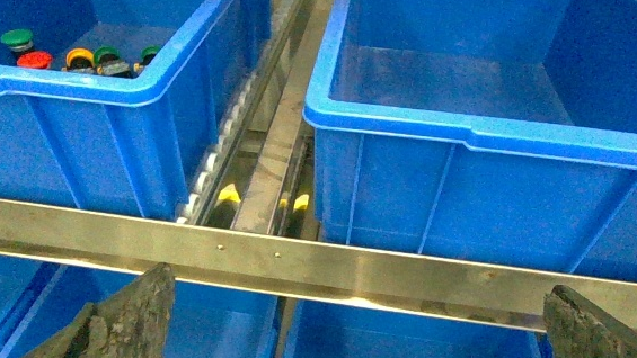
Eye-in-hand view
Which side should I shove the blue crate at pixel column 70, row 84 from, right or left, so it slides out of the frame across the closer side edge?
Right.
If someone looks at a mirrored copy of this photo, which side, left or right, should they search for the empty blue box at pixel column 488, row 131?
Left.
